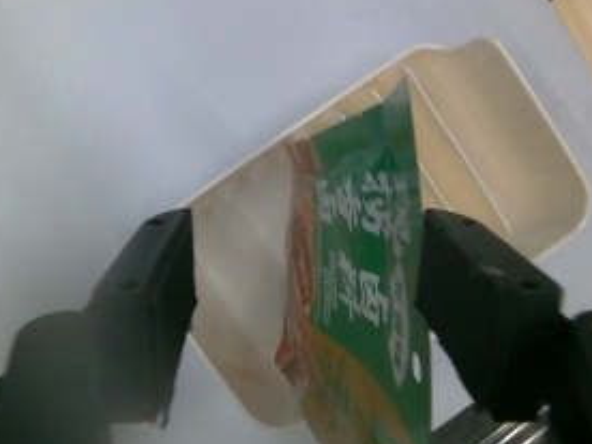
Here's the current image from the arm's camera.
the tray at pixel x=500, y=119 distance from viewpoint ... 28.6 cm
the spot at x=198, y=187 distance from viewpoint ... 33.1 cm
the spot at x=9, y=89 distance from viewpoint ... 31.4 cm
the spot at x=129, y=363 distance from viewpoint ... 7.1 cm
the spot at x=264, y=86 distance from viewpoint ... 33.1 cm
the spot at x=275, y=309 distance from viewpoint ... 34.0 cm
